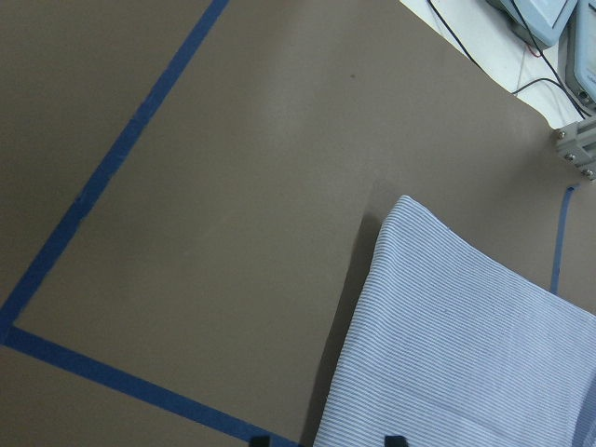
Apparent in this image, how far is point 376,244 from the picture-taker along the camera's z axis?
0.33m

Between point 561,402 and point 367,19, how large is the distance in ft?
1.26

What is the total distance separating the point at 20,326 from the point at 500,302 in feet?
1.17

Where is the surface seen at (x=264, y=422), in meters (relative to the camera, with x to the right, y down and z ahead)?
(-0.020, 0.120, 0.264)

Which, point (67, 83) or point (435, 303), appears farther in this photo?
point (435, 303)

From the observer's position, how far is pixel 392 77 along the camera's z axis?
15.32 inches

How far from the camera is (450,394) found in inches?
12.78

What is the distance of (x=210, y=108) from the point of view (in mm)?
299

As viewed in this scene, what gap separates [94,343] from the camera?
23.3 cm

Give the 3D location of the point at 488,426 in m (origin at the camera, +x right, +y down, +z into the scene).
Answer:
(0.148, 0.156, 0.336)

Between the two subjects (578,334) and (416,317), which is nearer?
(416,317)

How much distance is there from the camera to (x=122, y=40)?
0.923 feet

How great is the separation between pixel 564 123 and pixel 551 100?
0.04m

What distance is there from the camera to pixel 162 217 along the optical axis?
0.27m

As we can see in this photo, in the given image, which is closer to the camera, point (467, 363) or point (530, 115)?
point (467, 363)

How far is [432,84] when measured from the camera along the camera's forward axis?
412mm

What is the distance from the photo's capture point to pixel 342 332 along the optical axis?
0.997ft

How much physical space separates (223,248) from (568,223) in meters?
0.38

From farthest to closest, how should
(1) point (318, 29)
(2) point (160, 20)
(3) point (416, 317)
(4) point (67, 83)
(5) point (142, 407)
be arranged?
(1) point (318, 29), (3) point (416, 317), (2) point (160, 20), (4) point (67, 83), (5) point (142, 407)

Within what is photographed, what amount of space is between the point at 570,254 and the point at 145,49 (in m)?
0.44

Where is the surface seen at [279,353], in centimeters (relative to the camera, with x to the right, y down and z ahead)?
(-1.2, 8.2, 27.9)

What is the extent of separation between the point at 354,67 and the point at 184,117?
0.16 m

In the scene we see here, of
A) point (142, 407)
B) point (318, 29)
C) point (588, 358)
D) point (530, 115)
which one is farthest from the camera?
point (530, 115)
